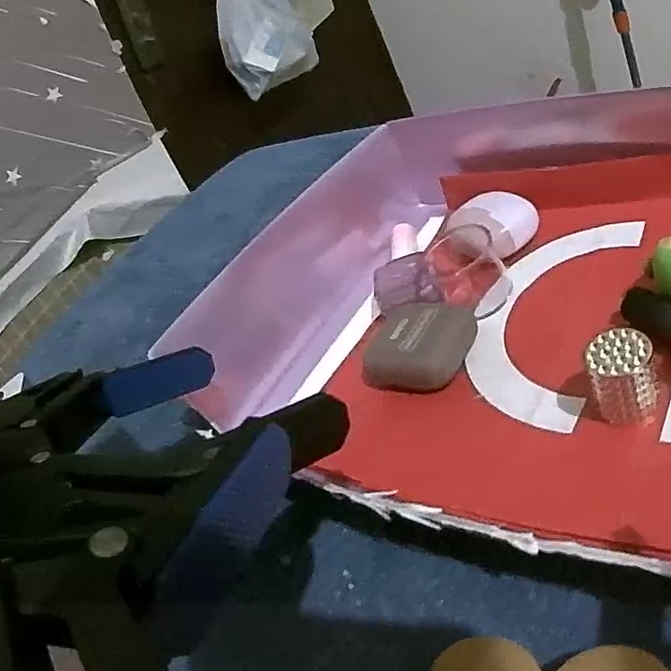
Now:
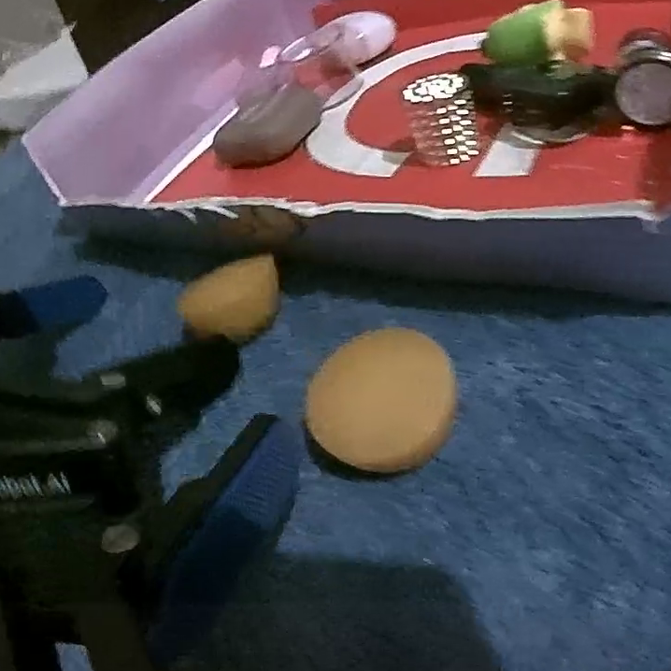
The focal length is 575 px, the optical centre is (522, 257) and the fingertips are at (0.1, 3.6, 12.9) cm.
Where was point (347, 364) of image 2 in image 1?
out of view
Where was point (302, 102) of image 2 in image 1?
[459, 327]
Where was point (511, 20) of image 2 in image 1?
out of view
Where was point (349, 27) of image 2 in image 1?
[490, 219]
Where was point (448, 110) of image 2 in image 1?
[633, 379]
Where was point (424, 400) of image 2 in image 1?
out of view
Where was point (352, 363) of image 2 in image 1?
out of view
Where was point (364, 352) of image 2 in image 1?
out of view
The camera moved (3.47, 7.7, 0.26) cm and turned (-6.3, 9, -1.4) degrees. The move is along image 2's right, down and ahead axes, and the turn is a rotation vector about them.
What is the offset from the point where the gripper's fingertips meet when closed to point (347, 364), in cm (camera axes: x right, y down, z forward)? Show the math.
Same point in image 1: out of view, so can't triangulate
Depth by eye ≈ 13.4 cm
Right of the camera ≈ -4.3 cm
Down from the camera ≈ 2.6 cm
From the fingertips = (right, down, depth) − fingertips = (-4.3, 2.6, 13.4) − (0.1, 3.6, 12.9) = (-4.4, -1.0, 0.5) cm
Between the fingers? maybe
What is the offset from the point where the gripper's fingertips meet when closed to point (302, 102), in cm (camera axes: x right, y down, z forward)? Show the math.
Same point in image 1: (459, 327)
Lens distortion: too large to triangulate
Depth by eye ≈ 25.9 cm
Right of the camera ≈ -10.8 cm
Down from the camera ≈ -7.6 cm
From the fingertips = (right, down, depth) − fingertips = (-10.8, -7.6, 25.9) − (0.1, 3.6, 12.9) = (-10.9, -11.2, 13.0) cm
Between the fingers? no
